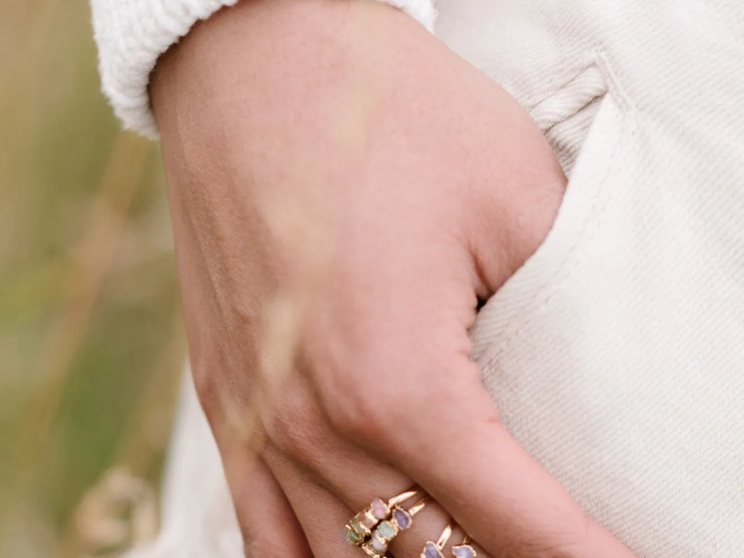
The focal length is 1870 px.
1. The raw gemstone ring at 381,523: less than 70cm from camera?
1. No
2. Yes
2.
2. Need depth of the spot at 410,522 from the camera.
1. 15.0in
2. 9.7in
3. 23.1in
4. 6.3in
1.
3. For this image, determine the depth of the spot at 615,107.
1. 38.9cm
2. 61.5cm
1.
